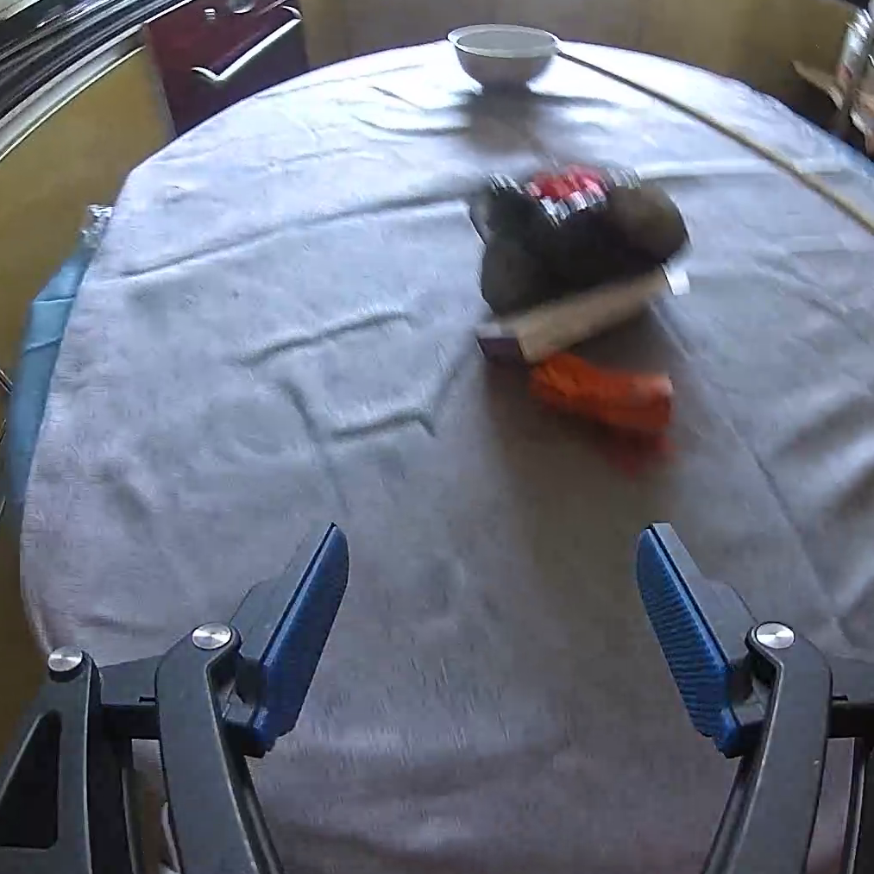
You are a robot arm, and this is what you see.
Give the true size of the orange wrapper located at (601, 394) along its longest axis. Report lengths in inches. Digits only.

2.7

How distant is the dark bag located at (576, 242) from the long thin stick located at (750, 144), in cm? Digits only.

36.9

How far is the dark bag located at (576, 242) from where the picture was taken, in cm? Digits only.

24.2

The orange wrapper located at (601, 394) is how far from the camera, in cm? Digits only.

23.9

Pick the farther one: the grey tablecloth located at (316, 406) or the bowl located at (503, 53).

bowl

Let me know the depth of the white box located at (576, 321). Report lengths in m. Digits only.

0.252

